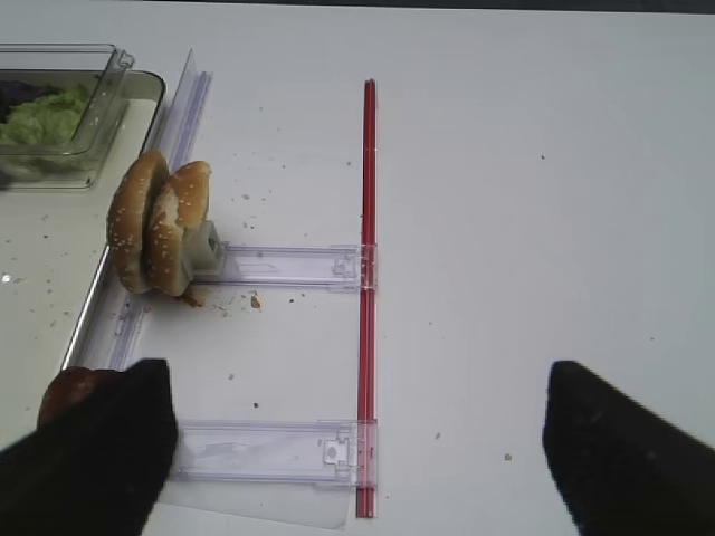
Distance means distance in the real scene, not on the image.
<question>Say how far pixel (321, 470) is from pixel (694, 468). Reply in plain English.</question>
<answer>The distance is about 0.27 metres.</answer>
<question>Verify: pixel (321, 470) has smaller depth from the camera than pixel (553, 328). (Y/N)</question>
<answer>Y</answer>
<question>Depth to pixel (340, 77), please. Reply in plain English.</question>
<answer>0.55 metres or so.</answer>
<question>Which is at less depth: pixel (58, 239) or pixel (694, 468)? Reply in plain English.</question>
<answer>Pixel (694, 468) is in front.</answer>
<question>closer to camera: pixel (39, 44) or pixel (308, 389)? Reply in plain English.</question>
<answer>Pixel (308, 389).</answer>
